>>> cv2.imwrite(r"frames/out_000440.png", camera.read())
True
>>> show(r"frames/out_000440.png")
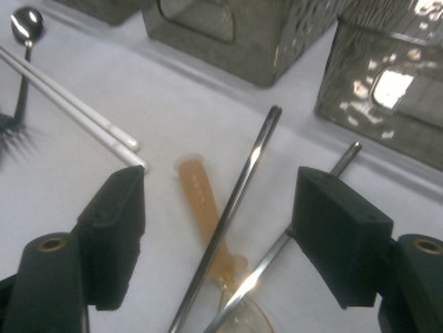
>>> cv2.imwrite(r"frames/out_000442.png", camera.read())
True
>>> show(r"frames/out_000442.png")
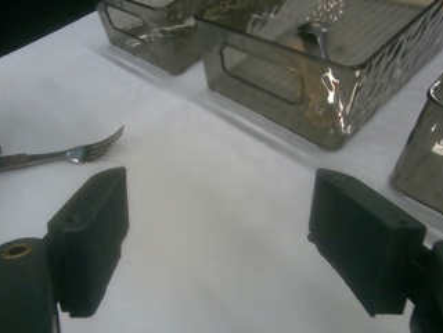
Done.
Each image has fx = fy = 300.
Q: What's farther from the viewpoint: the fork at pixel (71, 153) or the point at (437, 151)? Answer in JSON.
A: {"answer": "fork at pixel (71, 153)"}
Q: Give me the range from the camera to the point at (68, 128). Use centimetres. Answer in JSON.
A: {"answer_cm": 30.2}
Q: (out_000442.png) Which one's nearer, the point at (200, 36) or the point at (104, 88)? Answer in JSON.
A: {"answer": "point at (200, 36)"}
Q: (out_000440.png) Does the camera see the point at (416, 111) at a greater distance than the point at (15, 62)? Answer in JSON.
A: {"answer": false}
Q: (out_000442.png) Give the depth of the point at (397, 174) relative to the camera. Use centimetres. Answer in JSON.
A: {"answer_cm": 21.2}
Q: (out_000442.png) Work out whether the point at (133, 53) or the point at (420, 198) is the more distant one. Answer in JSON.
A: {"answer": "point at (133, 53)"}
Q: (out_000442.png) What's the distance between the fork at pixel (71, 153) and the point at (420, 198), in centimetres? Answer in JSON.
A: {"answer_cm": 28.2}
